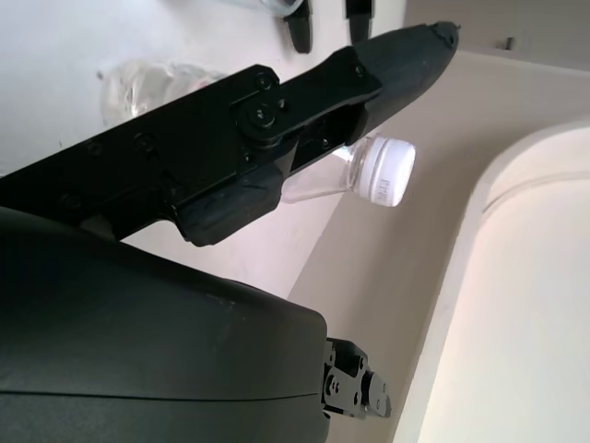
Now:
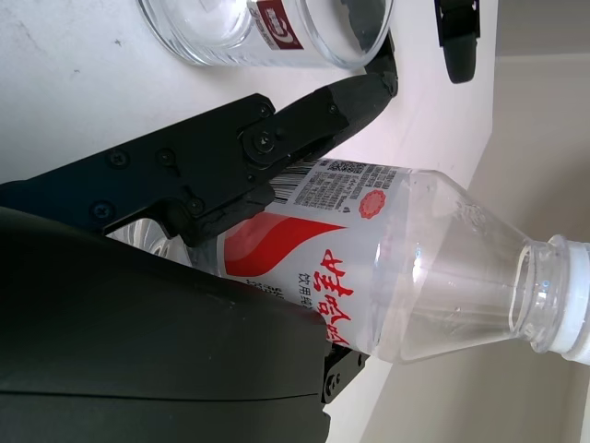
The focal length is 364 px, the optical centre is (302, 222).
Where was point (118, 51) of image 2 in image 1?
out of view
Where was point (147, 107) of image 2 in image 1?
[122, 22]
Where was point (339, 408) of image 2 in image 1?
hidden
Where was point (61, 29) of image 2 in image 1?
out of view
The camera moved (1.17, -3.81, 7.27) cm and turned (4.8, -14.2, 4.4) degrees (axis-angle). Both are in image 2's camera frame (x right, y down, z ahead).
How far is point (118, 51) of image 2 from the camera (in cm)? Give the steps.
In image 1: out of view, so can't triangulate
Depth: about 13.8 cm
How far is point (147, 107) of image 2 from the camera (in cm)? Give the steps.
In image 1: (122, 22)
Lens distortion: small
Corrected for the turn = (122, 22) rotated by (-4.8, 14.2, -4.4) degrees = (217, 84)
Parallax in x = 217 - 147 = 70 px
Pixels from centre = 217 - 302 = -85 px
Depth = (focal length * move right - pixels from centre * move ahead) / parallax = (364 * 1.17 - (-85) * 7.27) / 70 = (425.88 - (-617.95)) / 70 = 1043.83 / 70 = 14.9 cm
